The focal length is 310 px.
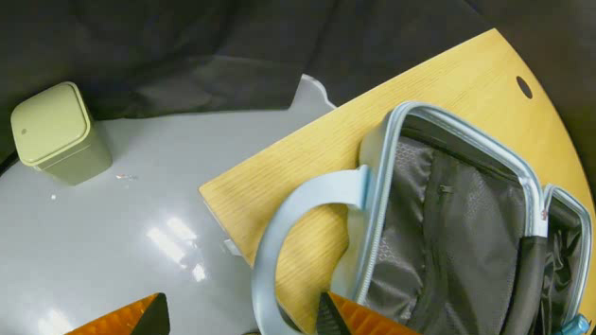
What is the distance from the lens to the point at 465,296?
0.23m

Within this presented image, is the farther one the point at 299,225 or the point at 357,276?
the point at 299,225

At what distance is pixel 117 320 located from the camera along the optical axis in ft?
0.30

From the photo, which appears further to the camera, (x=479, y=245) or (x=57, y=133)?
(x=57, y=133)

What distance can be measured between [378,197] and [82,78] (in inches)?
29.99

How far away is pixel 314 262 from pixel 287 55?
90.1 centimetres

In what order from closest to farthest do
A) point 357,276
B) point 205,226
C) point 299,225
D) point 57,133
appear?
point 357,276 → point 299,225 → point 57,133 → point 205,226

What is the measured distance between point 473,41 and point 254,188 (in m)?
0.55

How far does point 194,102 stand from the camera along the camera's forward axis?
96.9 cm

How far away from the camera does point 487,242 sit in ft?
0.83

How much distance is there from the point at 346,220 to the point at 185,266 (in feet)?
2.57

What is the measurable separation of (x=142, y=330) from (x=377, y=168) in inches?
6.99

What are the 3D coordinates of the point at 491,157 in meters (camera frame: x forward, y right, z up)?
(0.265, 0.200, 0.013)

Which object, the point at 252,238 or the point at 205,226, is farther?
the point at 205,226

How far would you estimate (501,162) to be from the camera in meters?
0.27

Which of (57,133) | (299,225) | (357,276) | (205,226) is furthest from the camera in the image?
(205,226)

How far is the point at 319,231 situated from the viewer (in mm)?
242

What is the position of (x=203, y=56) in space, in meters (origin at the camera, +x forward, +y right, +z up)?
(0.825, -0.271, 0.385)

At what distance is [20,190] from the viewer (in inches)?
28.73

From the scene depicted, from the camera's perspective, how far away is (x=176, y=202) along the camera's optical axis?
92.2cm

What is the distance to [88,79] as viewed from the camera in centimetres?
61.1

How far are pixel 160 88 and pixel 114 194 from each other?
1.404 feet

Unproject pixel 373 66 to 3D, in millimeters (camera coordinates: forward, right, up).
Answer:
(972, 268, 390)
